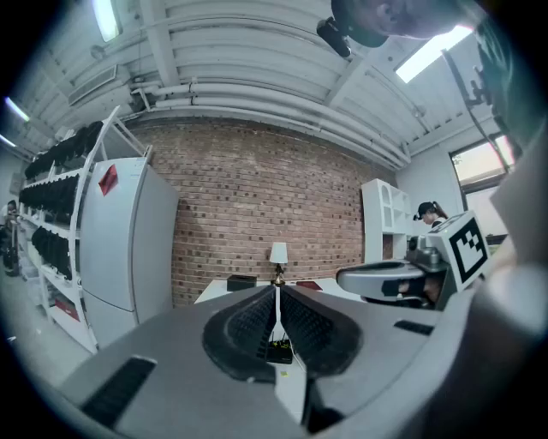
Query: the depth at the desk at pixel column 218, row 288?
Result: Approximately 0.85 m.
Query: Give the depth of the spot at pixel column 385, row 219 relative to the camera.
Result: Approximately 1.25 m.
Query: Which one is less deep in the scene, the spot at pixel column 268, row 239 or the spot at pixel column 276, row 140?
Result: The spot at pixel column 268, row 239.
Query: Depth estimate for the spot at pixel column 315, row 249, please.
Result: Approximately 1.30 m.
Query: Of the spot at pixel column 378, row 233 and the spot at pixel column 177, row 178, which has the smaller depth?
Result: The spot at pixel column 177, row 178.
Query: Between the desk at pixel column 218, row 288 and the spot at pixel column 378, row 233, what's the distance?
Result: Approximately 1.68 m.
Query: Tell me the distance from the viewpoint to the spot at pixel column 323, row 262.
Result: Approximately 1.30 m.
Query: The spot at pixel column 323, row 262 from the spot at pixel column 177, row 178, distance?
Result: Approximately 1.73 m.
